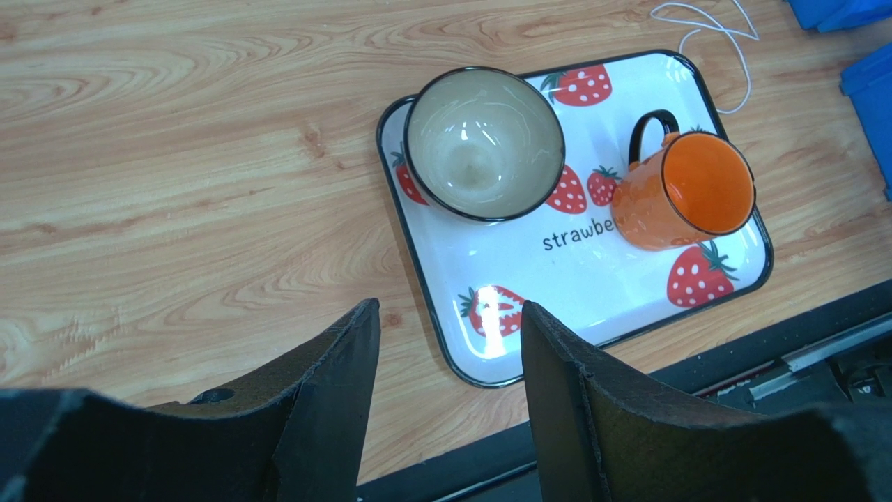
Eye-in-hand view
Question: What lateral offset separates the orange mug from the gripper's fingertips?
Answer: Measured left/right from the fingertips, the orange mug sits 219 mm right.

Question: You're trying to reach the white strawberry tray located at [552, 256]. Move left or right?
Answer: The lateral correction needed for the white strawberry tray is to the right.

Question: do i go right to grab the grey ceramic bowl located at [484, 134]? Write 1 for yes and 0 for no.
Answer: 1

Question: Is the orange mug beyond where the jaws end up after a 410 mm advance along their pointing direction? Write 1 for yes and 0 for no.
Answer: 0

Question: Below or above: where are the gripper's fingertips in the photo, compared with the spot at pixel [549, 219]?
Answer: The gripper's fingertips appear below the spot at pixel [549, 219] in the photo.

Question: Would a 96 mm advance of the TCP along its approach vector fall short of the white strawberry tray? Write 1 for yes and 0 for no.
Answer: 1

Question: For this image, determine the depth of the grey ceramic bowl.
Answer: The camera depth at the grey ceramic bowl is 406 mm.

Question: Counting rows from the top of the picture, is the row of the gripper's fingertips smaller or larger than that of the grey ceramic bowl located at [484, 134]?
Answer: The row number is larger for the gripper's fingertips.

